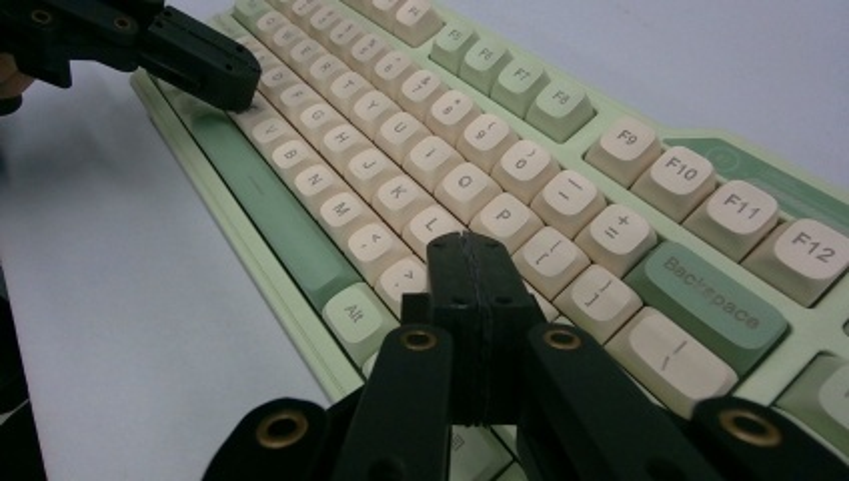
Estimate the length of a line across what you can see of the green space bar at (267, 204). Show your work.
Physical size: about 1.7 cm
Edges: (251, 217), (287, 189)
Size in the image = sqrt((287 - 251)^2 + (217 - 189)^2) = 46 px
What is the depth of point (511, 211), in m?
0.140
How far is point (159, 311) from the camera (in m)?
0.179
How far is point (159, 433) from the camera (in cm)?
15.2
